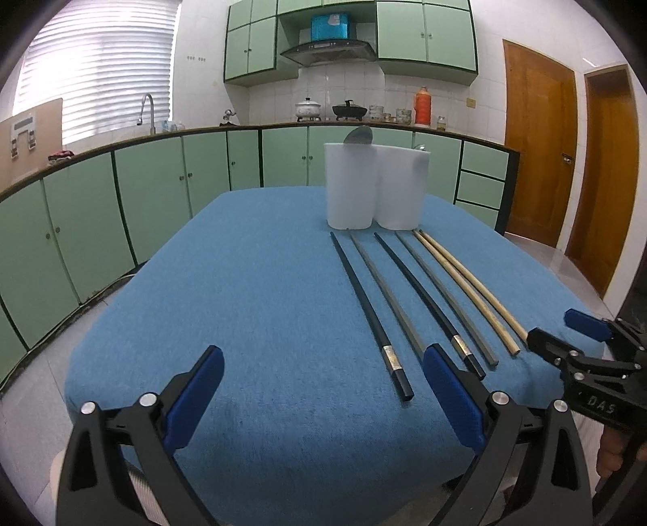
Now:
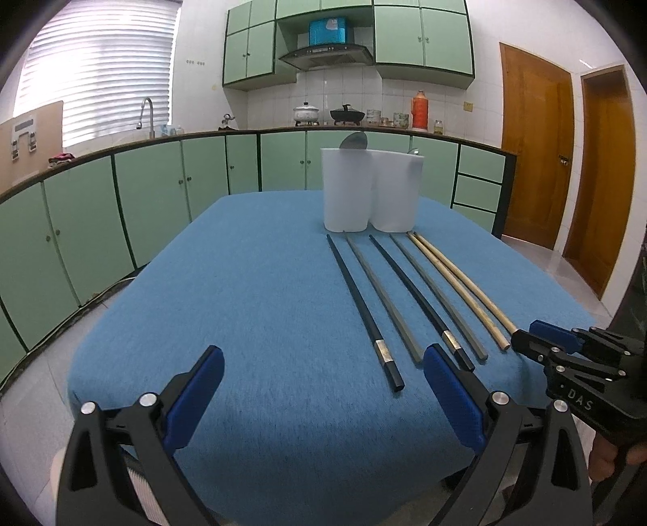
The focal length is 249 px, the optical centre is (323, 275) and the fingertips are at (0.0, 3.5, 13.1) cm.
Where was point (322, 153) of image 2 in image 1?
[325, 148]
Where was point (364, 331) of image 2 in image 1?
[370, 335]
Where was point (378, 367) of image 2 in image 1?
[386, 374]
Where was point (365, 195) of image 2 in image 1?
[369, 191]
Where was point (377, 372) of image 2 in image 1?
[384, 379]
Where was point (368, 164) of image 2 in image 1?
[373, 159]
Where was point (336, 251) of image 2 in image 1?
[340, 249]
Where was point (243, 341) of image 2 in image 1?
[243, 342]
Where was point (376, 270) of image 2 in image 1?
[382, 269]
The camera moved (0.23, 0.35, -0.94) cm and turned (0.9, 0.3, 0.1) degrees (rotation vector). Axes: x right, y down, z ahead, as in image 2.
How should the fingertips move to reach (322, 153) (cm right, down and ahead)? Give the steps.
In image 1: (325, 148)
Lens distortion: small
Corrected for the turn = (325, 148) rotated by (-0.9, -0.3, -0.1) degrees = (323, 153)
Parallax in x = 323 - 322 = 1 px, too small to triangulate
Depth ≈ 30.6 cm
Right of the camera ≈ -0.2 cm
Down from the camera ≈ -16.4 cm
From the fingertips = (right, down, depth) - fingertips = (-0.2, -16.4, 30.6) - (0.0, 3.5, 13.1) = (-0.2, -19.9, 17.5) cm
If I closed now, would that point be between the fingertips? no
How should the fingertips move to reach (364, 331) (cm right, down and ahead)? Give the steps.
In image 1: (370, 335)
Lens distortion: small
Corrected for the turn = (370, 335) rotated by (-0.9, -0.3, -0.1) degrees = (369, 339)
Parallax in y = 339 - 331 = 8 px, too small to triangulate
Depth ≈ 18.0 cm
Right of the camera ≈ 3.0 cm
Down from the camera ≈ 4.2 cm
From the fingertips = (right, down, depth) - fingertips = (3.0, 4.2, 18.0) - (0.0, 3.5, 13.1) = (3.0, 0.7, 4.9) cm
If I closed now, would that point be between the fingertips? no
